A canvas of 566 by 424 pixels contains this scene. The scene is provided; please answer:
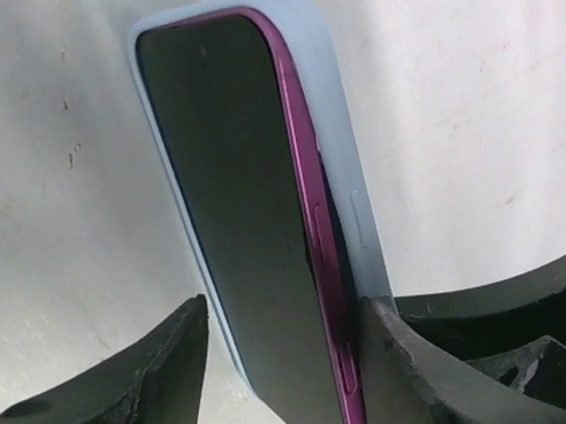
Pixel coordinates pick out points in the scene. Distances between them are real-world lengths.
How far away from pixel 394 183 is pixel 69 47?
0.150 m

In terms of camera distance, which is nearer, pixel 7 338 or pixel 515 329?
pixel 515 329

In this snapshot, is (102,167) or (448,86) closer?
(102,167)

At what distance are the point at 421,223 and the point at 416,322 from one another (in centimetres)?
10.7

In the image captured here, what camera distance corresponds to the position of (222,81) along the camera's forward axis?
129mm

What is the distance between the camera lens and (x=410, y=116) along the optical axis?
0.794 feet

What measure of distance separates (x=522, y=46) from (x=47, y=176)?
24.1 centimetres

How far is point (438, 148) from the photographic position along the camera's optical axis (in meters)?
0.258

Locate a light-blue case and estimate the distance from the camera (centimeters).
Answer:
(343, 138), 12.4 centimeters

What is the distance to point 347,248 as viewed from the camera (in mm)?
132

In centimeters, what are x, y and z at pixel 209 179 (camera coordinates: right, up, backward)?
(-2.2, 1.0, -15.7)

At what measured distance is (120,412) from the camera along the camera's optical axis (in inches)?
2.84

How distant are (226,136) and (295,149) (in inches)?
1.09

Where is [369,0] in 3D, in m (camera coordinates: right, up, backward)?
(0.034, 0.085, -0.214)

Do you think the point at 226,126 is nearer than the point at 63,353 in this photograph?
Yes

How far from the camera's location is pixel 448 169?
0.266 metres

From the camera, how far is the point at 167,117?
0.163 metres

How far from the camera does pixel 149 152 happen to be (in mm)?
176
